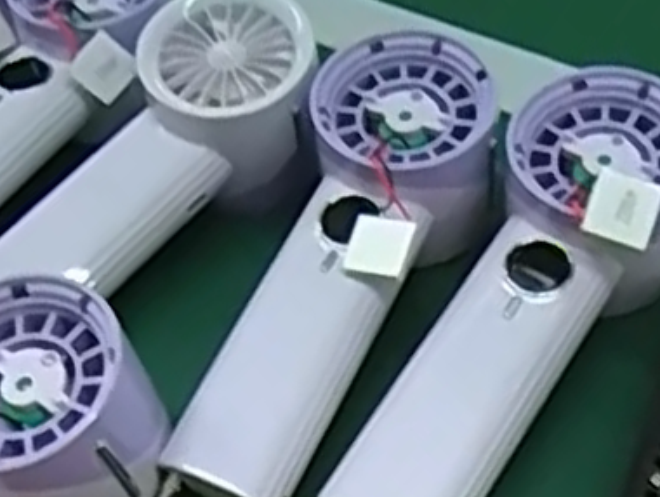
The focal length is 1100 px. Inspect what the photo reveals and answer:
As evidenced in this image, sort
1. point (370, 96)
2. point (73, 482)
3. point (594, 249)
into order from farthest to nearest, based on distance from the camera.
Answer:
point (370, 96) → point (594, 249) → point (73, 482)

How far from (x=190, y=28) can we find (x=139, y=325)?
0.371 ft

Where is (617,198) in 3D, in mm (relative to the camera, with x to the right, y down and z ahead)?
(87, -15, 333)

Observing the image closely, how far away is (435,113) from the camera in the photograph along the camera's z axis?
1.257 ft

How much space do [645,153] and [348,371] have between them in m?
0.12

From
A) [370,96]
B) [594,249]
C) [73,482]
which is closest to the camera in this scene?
[73,482]

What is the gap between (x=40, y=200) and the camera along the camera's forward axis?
38.9cm

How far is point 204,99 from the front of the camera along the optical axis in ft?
1.28

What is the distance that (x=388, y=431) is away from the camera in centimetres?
32.9

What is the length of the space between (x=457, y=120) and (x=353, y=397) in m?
0.10

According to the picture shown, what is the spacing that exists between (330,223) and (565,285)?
0.08 m

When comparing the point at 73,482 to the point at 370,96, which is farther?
the point at 370,96

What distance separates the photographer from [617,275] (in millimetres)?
358

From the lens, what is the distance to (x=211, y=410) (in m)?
0.34

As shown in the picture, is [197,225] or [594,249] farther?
[197,225]

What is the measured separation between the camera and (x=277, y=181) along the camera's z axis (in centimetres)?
40.4

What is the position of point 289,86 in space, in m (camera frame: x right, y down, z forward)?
(-0.014, -0.056, 0.386)

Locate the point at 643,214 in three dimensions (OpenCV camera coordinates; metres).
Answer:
(0.094, -0.010, 0.333)

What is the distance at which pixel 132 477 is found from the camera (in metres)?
0.33

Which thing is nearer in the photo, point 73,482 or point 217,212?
point 73,482

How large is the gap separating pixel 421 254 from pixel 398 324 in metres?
0.04

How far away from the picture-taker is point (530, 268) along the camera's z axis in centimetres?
35.5

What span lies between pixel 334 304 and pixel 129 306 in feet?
0.26
